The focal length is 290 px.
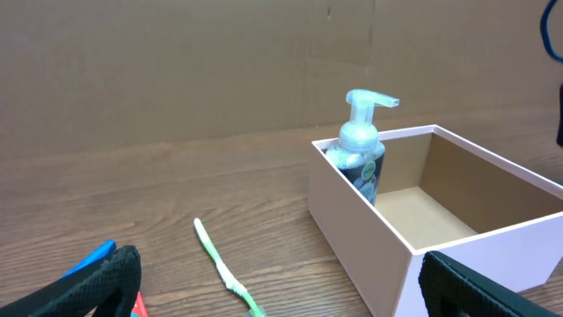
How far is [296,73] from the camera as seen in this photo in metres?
0.589

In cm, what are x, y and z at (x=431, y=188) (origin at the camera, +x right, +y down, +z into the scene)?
(21.8, 4.3, 41.7)

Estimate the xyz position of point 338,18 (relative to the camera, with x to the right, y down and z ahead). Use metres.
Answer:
(0.109, -0.276, 0.559)

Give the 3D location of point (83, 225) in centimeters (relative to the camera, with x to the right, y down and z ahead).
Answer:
(-25.9, 8.6, 36.7)

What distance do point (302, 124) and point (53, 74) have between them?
471 mm

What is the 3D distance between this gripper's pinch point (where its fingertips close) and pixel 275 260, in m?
0.234

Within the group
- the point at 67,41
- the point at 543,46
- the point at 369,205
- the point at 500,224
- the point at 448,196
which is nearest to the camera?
the point at 369,205

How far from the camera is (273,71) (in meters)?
0.575

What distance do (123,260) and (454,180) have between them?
15.78 inches

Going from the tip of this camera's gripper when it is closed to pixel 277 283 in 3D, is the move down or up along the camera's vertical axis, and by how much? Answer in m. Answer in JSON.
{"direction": "down", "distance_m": 0.092}

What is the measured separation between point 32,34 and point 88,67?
8.2 centimetres

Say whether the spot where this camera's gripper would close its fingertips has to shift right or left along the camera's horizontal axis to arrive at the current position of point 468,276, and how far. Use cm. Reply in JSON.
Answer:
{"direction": "right", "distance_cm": 4.9}

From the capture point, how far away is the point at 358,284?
0.912ft

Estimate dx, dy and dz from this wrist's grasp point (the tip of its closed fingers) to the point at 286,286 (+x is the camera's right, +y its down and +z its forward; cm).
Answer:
(0.4, 9.4, 19.1)

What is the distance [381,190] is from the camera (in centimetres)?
41.9

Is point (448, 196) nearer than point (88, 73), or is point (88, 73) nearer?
point (448, 196)

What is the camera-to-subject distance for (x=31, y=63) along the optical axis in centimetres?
46.7

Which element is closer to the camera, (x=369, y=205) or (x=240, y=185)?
(x=369, y=205)

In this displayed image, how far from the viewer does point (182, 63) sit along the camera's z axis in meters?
0.525

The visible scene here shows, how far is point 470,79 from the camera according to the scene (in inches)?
27.95

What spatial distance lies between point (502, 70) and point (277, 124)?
60.0cm

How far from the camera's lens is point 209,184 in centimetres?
45.0

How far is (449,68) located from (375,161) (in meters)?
0.517

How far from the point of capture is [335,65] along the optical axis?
23.75 inches

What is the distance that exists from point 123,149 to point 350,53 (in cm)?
50.3

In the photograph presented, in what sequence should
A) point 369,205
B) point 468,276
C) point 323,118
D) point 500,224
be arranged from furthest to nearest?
point 323,118 > point 500,224 > point 369,205 > point 468,276
